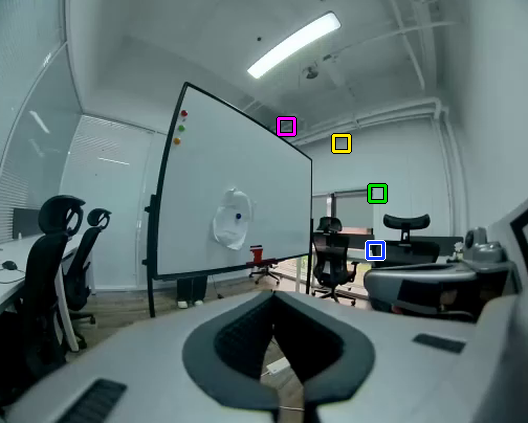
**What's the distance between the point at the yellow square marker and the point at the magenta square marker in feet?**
4.0 feet

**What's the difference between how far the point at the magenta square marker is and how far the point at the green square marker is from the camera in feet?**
3.1 feet

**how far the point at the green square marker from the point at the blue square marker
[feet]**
5.0 feet

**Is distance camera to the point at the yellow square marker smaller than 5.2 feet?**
no

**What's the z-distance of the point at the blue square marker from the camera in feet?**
3.7 feet

